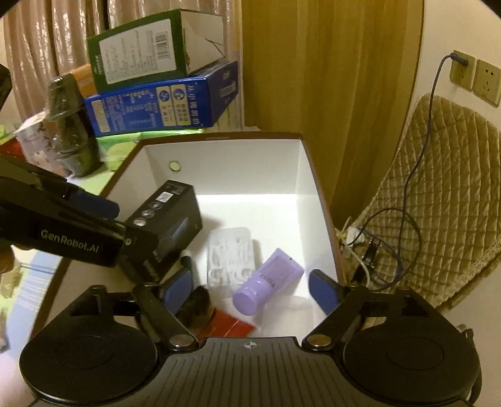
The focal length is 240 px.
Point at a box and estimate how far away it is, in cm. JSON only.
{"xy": [193, 102], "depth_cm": 34.3}
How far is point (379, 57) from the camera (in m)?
0.442
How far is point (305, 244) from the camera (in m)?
0.300
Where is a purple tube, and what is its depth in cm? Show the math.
Position in the image: (279, 270)
Edges: (253, 272), (275, 294)
Apparent span = √((275 − 253)² + (294 − 272)²) = 31 px
Physical span ≈ 3.4 cm
Distance from the camera = focal length × physical span ÷ apparent span = 240 × 3.4 ÷ 31 = 26.3 cm
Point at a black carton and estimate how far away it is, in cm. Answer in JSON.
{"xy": [169, 213], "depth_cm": 26.3}
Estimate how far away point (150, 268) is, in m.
0.255
